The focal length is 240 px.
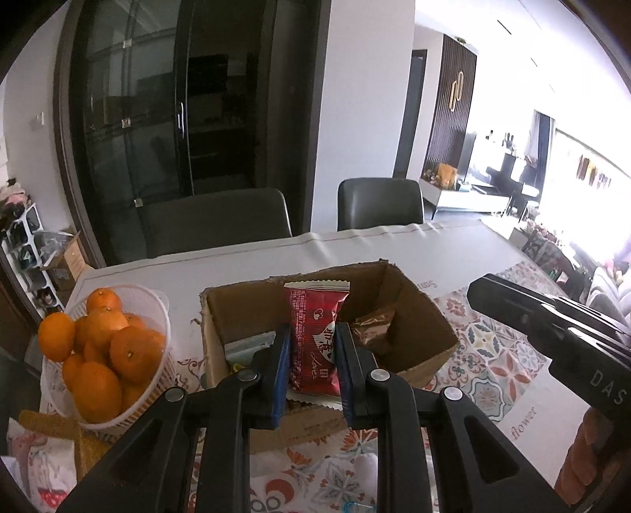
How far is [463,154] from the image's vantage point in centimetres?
249.2

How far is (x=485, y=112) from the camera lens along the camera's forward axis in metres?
2.12

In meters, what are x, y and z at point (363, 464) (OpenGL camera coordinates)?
(0.063, -0.240, -0.221)

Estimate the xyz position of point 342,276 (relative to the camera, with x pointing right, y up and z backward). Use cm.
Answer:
(3.6, -0.9, -28.8)

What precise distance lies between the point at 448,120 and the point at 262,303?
3.12 metres

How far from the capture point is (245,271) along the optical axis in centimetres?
49.8

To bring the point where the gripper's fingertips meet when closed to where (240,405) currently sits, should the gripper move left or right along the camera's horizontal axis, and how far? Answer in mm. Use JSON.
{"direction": "left", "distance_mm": 22}

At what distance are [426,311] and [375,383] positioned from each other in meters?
0.21

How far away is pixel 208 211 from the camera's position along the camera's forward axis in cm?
52.9

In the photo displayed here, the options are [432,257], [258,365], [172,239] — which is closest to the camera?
[258,365]

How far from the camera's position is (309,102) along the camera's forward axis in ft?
3.68

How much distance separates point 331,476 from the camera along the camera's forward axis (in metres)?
0.21

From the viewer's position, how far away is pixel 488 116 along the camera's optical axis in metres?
2.16

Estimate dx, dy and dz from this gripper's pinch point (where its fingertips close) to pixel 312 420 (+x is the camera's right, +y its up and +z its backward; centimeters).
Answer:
(0.0, -9.1, -4.2)

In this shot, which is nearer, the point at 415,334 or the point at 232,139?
the point at 415,334

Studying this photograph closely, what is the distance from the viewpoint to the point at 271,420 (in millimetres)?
65

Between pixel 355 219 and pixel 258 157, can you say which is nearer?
pixel 355 219

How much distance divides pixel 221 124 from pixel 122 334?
124.77 inches

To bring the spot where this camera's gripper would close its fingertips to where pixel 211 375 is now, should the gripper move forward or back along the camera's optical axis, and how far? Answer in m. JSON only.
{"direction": "forward", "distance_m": 0.035}

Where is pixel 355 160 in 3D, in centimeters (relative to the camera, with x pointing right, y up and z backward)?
(27.3, 67.8, -140.8)

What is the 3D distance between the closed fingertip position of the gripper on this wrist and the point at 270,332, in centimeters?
18.7

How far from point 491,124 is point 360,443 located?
387.9cm

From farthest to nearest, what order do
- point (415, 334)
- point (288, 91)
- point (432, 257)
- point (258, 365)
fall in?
point (288, 91), point (432, 257), point (415, 334), point (258, 365)

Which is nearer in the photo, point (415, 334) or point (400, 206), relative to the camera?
point (415, 334)

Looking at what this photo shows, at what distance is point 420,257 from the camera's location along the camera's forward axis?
593 millimetres

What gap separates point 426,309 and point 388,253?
358 millimetres

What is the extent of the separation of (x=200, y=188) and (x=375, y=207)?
250.3 cm
